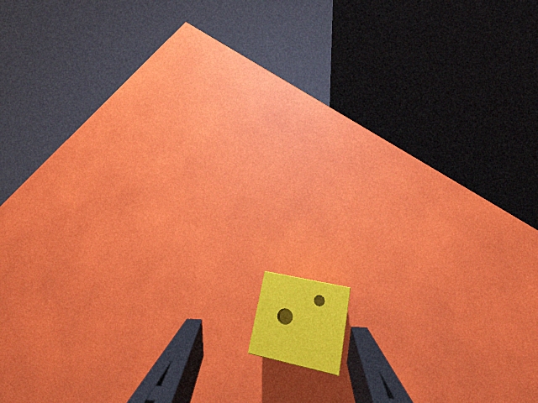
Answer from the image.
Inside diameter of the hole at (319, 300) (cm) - 0.8cm
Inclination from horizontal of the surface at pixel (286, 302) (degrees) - 0°
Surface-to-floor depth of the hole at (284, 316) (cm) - 1.6cm
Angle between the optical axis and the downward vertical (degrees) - 21°
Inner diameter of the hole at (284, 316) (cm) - 1.1cm
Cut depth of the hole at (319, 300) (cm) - 1.0cm
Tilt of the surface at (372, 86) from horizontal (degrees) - 90°
